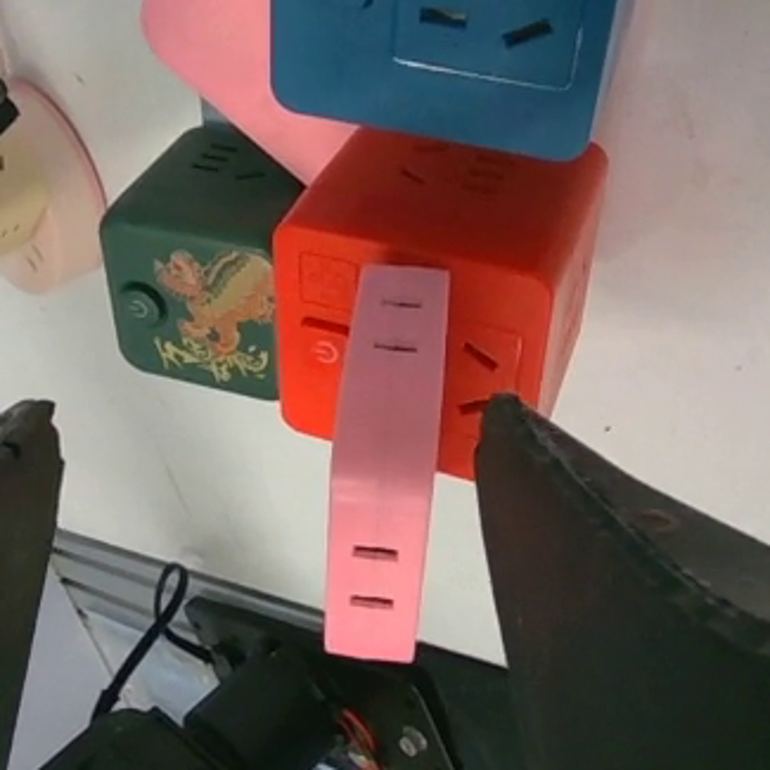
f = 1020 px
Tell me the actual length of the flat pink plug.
0.072 m
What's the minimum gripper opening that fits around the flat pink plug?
0.017 m
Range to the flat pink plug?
0.161 m
